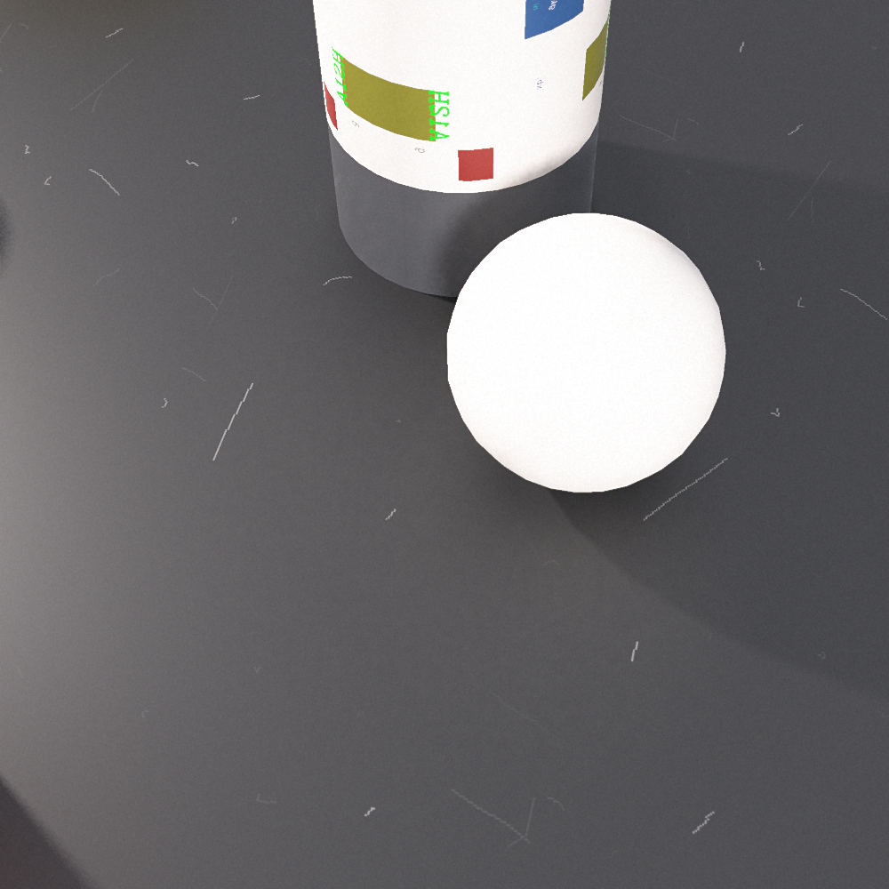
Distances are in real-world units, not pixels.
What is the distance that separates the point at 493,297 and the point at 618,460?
0.152ft

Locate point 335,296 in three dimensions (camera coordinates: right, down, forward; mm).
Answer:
(-31, -42, 380)

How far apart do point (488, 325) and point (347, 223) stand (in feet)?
0.327

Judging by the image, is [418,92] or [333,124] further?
[333,124]

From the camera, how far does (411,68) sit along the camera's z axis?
317 millimetres

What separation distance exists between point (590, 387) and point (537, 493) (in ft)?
0.181

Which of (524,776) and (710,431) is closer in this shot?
(524,776)

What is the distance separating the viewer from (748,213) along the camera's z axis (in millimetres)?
396

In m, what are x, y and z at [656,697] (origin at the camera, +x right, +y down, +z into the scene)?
(0.049, 0.058, 0.305)

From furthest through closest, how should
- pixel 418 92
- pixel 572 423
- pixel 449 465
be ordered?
pixel 449 465 > pixel 418 92 > pixel 572 423

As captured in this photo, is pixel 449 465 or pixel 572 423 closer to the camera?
pixel 572 423

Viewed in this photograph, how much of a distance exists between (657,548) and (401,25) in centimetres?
13.9

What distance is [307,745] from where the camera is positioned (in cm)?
30.0

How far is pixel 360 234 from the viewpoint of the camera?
37.8 centimetres

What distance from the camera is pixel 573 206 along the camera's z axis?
0.372 metres

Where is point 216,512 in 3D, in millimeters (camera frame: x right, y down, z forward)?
(-58, 17, 337)

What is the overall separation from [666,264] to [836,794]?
0.402ft

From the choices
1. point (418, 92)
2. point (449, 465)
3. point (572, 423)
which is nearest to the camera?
point (572, 423)

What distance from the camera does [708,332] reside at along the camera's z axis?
0.301m

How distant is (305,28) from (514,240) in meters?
0.182

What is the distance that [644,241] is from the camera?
0.303 metres

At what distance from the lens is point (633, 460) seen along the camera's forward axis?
0.995ft

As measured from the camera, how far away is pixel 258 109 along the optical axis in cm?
42.8
